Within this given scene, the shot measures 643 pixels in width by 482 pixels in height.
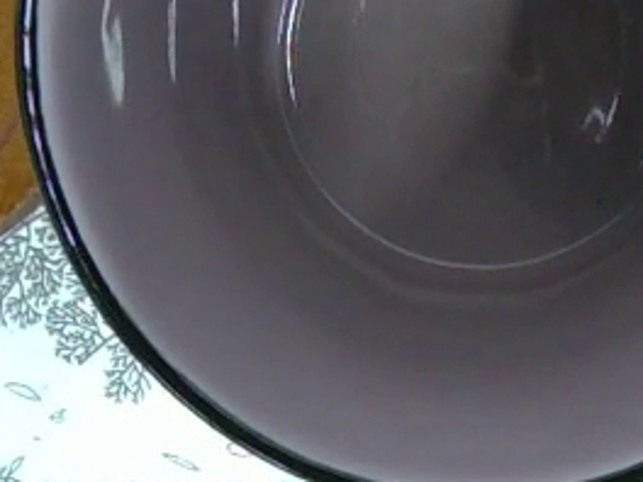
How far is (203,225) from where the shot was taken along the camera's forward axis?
0.119 m

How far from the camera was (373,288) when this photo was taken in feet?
0.443

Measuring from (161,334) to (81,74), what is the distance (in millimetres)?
28

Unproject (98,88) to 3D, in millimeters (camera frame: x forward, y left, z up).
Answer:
(107, 23, 15)

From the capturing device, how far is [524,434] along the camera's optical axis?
10.7 centimetres

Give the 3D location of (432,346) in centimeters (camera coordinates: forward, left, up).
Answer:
(12.6, -1.5, -1.4)

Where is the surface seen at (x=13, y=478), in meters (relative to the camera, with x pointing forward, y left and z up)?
(0.220, 0.067, -0.053)

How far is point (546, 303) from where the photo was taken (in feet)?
0.432

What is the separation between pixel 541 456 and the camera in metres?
0.102

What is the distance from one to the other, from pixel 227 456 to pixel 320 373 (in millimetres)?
104

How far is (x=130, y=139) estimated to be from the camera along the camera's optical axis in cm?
11.1

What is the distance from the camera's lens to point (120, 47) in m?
0.110

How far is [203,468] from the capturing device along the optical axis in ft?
0.701

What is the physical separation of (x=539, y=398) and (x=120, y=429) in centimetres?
12.6

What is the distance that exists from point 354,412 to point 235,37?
2.07 inches

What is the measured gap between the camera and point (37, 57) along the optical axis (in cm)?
10.1
